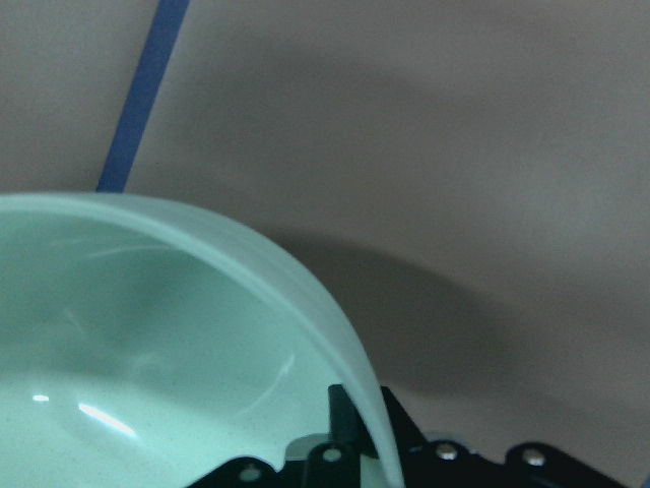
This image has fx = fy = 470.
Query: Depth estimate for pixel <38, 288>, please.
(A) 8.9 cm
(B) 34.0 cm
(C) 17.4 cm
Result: (C)
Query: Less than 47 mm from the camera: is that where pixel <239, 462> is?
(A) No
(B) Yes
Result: (A)
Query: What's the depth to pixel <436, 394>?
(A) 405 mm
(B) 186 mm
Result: (B)
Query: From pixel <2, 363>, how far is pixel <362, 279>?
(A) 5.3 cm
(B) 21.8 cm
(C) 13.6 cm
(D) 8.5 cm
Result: (C)
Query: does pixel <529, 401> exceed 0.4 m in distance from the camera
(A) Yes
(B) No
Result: (B)
